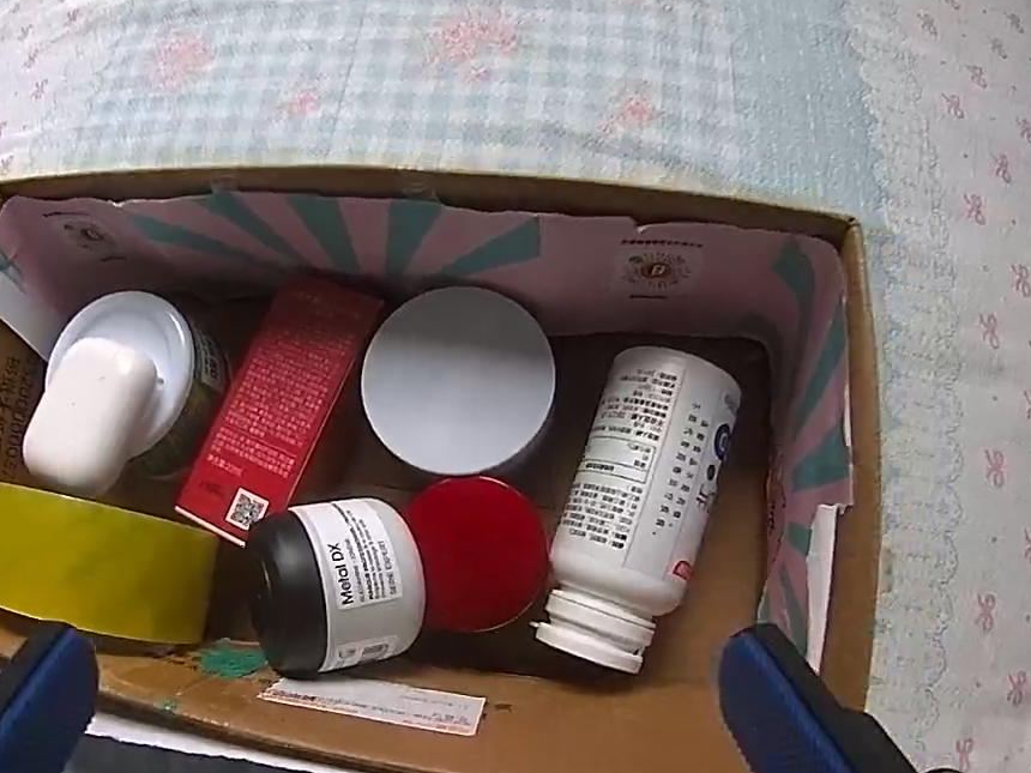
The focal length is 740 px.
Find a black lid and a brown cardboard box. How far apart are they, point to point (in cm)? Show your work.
Black lid: at (285, 578), depth: about 21.5 cm
Brown cardboard box: at (566, 730), depth: about 19.5 cm
Difference across the image: about 9.2 cm
Depth difference = 21.5 - 19.5 = 2.0 cm
Distance = sqrt(difference across the image^2 + depth difference^2) = sqrt(9.2^2 + 2.0^2) = 9.4 cm
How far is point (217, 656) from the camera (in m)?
0.238
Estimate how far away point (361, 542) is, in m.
0.221
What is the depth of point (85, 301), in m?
0.301
